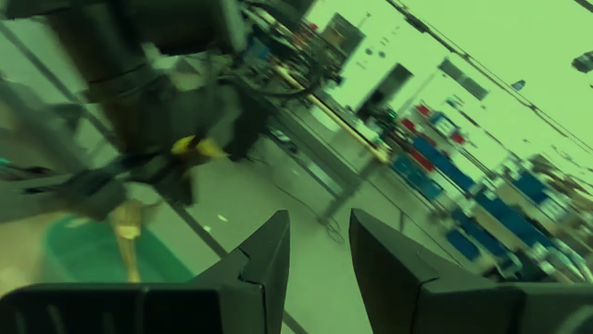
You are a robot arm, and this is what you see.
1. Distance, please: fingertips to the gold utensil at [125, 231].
~38.4 cm
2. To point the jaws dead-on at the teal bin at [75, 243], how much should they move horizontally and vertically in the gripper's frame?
Left: 29.5 cm, down: 17.1 cm
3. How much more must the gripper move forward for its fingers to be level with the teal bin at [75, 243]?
~23.1 cm
